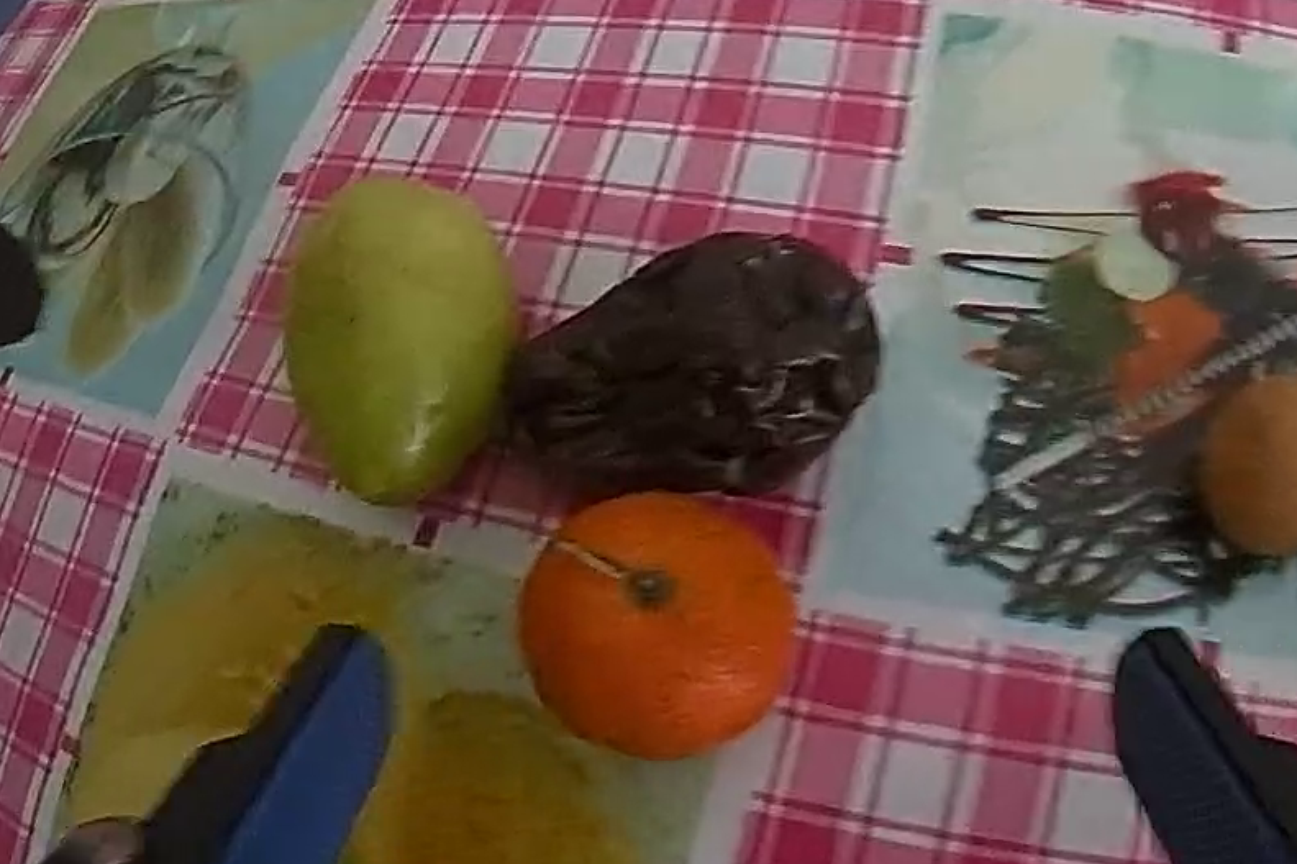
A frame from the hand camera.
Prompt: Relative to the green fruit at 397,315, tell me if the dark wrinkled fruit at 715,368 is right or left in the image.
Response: right

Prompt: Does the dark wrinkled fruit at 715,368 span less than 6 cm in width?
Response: Yep.

